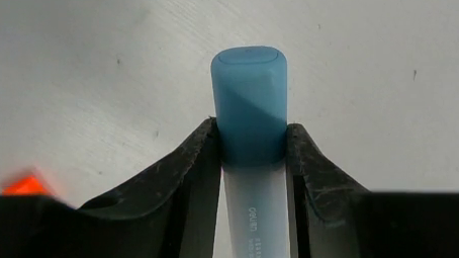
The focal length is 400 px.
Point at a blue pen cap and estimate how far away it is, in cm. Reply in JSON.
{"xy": [249, 74], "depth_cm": 11.8}
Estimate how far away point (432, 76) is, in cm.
41.4
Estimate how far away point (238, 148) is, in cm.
13.4
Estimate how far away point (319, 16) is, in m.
0.343
